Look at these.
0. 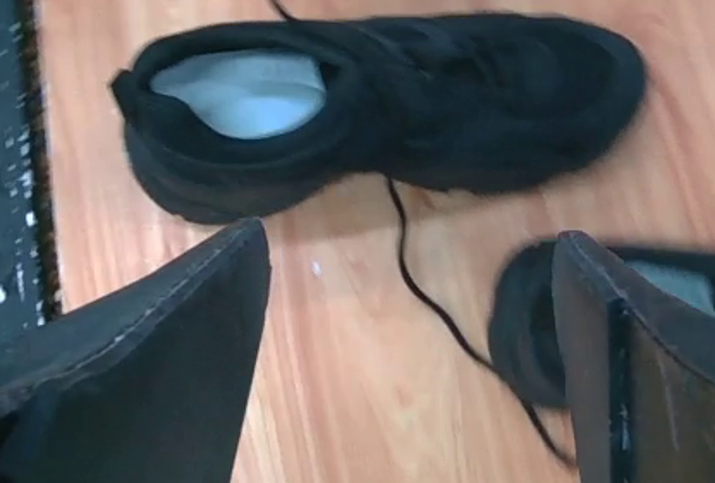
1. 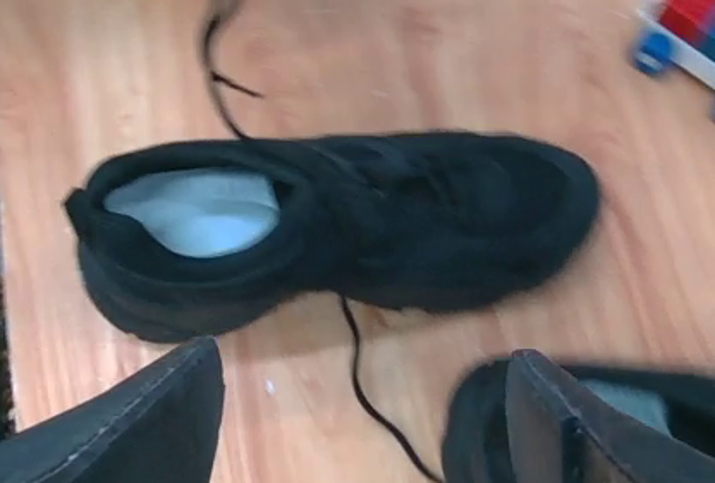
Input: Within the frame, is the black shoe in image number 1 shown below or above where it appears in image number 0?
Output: Below.
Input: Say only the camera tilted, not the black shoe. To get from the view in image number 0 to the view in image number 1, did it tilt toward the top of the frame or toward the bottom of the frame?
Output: Toward the top of the frame.
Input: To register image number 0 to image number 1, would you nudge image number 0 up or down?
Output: Down.
